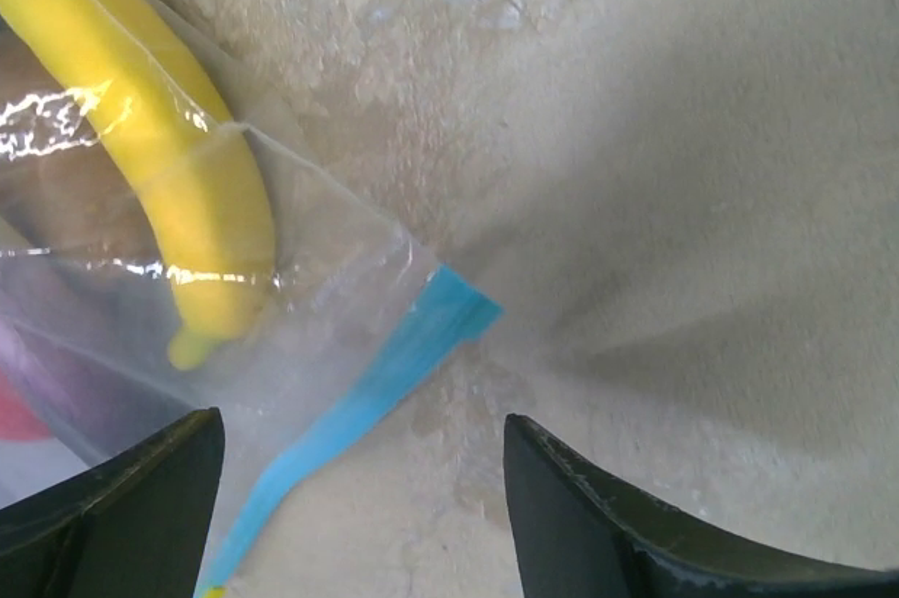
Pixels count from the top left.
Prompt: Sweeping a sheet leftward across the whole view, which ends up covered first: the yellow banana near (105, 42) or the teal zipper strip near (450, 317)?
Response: the teal zipper strip

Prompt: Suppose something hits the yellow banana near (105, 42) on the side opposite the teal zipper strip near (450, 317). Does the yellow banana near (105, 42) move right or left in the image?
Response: right

